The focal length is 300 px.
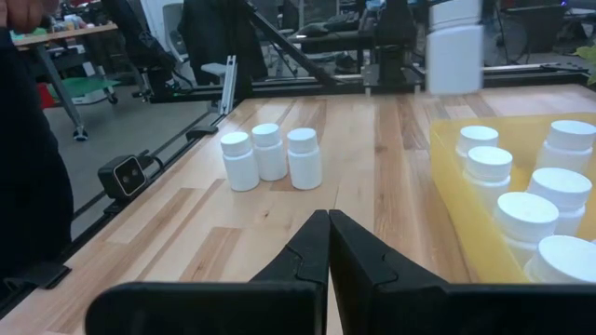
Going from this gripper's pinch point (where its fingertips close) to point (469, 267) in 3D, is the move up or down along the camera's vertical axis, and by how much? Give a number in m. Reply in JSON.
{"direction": "down", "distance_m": 0.066}

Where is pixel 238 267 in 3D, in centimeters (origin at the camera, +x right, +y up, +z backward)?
(-5.9, -9.4, -28.7)

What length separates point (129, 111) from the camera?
11.642 feet

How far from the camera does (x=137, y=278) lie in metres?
0.288

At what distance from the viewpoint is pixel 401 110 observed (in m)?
0.593

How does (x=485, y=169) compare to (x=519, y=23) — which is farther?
(x=519, y=23)

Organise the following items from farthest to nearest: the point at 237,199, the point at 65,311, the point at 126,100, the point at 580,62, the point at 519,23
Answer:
the point at 126,100, the point at 519,23, the point at 580,62, the point at 237,199, the point at 65,311

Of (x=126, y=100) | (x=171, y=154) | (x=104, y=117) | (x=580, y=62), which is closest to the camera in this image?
(x=171, y=154)

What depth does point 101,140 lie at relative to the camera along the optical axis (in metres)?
2.818

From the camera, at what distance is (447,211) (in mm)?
323

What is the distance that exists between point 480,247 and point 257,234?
20.8 cm

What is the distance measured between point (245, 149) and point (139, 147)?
256.1cm

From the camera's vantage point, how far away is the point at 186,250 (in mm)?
313

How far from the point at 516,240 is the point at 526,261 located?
1.5 centimetres

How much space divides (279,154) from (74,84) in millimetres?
3793

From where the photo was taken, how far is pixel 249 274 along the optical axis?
0.278m

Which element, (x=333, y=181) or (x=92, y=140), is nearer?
(x=333, y=181)

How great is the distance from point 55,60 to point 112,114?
729 mm

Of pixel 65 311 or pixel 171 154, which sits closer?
pixel 65 311

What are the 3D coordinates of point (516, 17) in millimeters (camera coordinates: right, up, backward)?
(2033, 1437, -2818)

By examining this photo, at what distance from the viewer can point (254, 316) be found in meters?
0.036

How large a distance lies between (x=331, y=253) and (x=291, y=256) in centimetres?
2.2

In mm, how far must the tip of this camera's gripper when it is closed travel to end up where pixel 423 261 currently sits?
199

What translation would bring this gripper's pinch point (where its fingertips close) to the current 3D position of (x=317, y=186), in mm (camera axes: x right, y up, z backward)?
(10, -4, -281)

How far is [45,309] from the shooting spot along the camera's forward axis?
0.268 meters

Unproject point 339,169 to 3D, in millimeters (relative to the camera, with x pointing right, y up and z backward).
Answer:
(54, -1, -422)

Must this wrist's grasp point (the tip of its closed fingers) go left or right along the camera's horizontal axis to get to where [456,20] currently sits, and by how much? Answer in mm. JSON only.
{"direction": "right", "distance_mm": 107}
